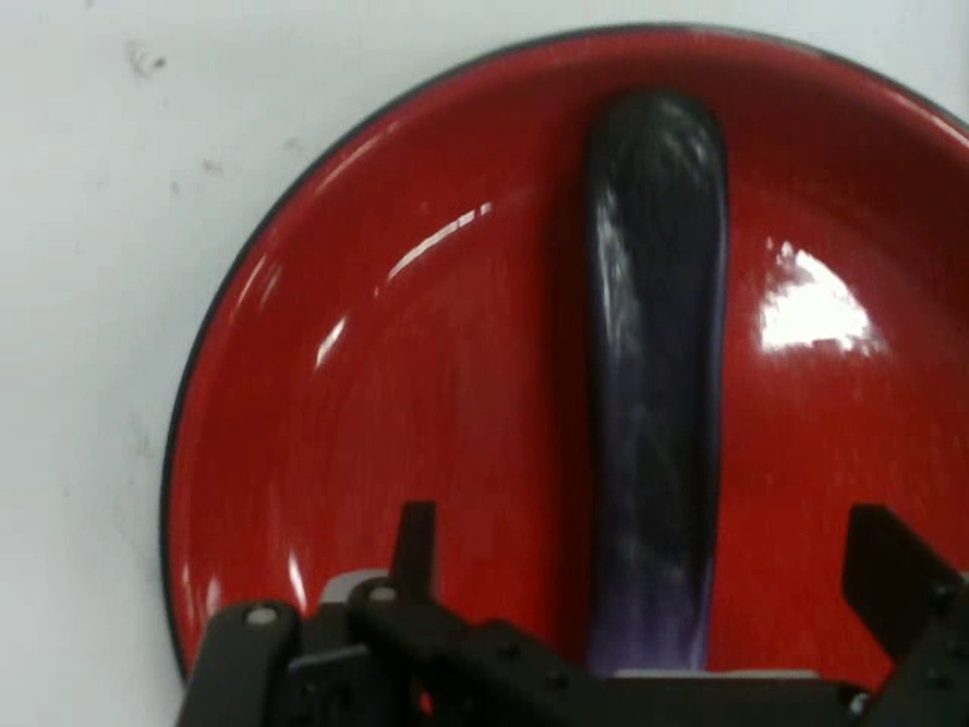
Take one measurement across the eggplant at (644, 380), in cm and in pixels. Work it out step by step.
Real size: about 3.4 cm
Edge pixels: (590, 381), (719, 380)
Size in pixels = sqrt((719 - 590)^2 + (381 - 380)^2) = 129 px
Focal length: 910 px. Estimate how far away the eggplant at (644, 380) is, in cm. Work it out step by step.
Distance = focal length * real size / size in pixels = 910 * 3.4 / 129 = 24.0 cm
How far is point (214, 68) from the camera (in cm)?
29.1
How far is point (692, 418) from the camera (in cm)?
24.1
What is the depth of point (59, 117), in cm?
29.4
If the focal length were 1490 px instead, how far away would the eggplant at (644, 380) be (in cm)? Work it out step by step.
Distance = focal length * real size / size in pixels = 1490 * 3.4 / 129 = 39.3 cm
